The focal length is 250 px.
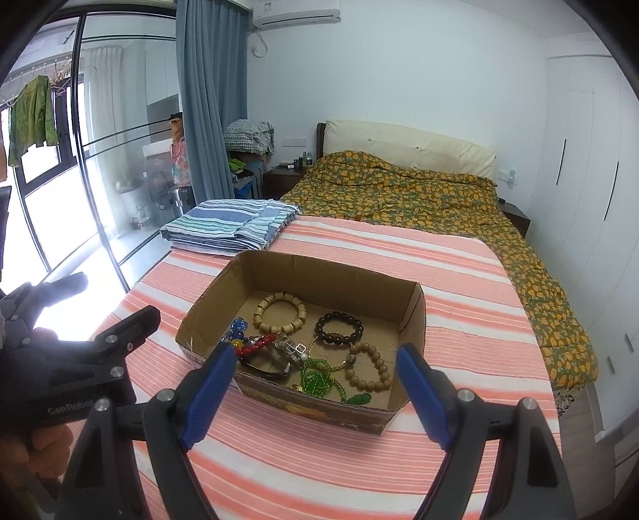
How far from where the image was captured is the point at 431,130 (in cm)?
180.2

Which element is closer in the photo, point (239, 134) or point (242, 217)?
point (242, 217)

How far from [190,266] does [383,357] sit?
45.0 centimetres

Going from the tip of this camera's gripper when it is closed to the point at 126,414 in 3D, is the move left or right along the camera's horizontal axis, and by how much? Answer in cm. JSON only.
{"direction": "left", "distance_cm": 7.1}

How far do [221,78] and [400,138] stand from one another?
1740 millimetres

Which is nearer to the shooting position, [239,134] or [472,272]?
[472,272]

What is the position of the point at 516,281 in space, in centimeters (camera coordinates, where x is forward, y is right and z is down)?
(92.8, 102.0, 2.3)

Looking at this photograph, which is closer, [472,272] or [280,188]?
[472,272]

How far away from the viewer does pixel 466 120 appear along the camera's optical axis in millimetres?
1627

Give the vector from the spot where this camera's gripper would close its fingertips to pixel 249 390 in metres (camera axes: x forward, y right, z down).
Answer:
(0.140, -0.081, 0.102)

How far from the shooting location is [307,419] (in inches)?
10.56

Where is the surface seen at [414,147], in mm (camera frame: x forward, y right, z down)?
(1827, 880, -1140)

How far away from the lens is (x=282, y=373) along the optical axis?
30.1cm

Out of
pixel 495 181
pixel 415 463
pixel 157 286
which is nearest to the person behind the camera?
pixel 415 463

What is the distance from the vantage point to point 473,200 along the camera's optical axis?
163.5cm

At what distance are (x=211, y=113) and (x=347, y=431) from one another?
1.996 m

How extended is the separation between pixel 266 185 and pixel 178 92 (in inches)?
56.98

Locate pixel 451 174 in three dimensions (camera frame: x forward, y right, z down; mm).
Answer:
(1806, 1213, -906)

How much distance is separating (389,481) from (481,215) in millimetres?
1932

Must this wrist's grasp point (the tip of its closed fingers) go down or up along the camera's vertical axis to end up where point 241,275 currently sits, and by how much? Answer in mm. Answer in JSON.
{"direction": "up", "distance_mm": 38}

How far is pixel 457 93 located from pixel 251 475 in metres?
2.703

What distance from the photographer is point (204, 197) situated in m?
1.667

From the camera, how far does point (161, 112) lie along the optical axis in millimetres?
1800

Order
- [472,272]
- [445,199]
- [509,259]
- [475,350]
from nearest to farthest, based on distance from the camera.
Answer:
[475,350] → [472,272] → [509,259] → [445,199]

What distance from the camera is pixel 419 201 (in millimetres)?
1686

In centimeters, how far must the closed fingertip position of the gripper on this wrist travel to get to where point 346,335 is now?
24.9

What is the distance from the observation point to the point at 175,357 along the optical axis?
1.079ft
